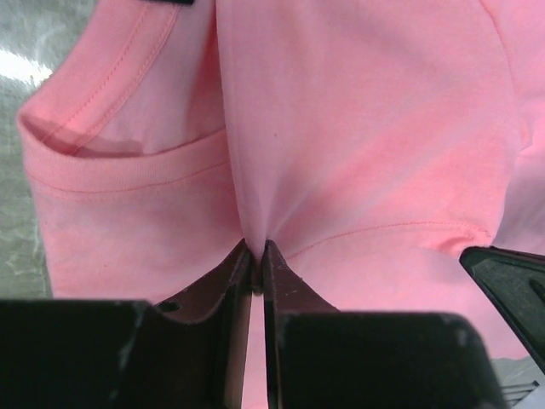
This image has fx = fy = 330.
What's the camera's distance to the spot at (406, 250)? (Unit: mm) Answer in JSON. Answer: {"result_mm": 234}
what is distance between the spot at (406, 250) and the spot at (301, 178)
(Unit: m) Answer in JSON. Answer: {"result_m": 0.115}
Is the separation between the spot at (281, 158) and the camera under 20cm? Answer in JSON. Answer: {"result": true}
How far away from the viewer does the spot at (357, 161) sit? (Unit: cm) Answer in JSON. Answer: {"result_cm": 17.1}
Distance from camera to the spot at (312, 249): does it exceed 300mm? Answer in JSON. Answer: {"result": false}
